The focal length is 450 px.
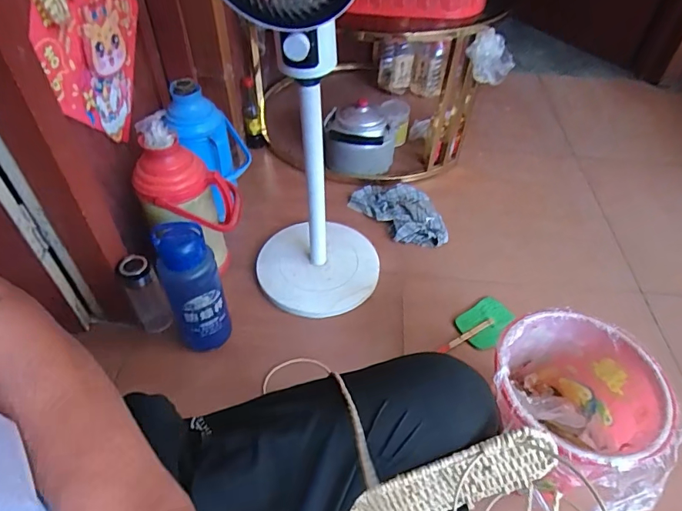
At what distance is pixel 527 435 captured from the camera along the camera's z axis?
0.37 m

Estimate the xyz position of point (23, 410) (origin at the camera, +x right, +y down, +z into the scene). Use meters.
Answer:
(-0.203, 0.099, 0.289)

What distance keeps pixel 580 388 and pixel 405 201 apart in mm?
652

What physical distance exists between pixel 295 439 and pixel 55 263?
70.8 centimetres

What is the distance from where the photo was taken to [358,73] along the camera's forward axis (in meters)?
1.78

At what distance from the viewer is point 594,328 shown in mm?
745

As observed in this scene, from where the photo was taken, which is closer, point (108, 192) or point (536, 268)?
point (108, 192)

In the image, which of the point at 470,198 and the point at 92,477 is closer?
the point at 92,477

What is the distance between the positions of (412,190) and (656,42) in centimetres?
128.8

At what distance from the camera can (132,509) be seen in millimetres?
258

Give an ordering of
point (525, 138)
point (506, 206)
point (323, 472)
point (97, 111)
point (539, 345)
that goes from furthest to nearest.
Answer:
1. point (525, 138)
2. point (506, 206)
3. point (97, 111)
4. point (539, 345)
5. point (323, 472)

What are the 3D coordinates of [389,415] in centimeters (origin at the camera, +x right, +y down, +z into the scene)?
(4.1, 13.6, 38.2)

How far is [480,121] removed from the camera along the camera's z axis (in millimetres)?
1626

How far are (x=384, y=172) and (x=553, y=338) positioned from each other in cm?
77.3

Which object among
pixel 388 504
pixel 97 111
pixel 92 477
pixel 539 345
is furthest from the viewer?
pixel 97 111

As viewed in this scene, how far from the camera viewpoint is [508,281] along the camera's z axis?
1112 mm

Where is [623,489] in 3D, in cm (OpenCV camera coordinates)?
(37.5, 31.0, 59.9)

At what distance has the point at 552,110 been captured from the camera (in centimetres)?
167.1

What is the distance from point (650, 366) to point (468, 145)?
0.97m

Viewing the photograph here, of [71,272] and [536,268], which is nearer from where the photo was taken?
[71,272]

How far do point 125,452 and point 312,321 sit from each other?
753 millimetres

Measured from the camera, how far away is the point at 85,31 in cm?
79.7

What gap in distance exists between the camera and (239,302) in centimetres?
105.5
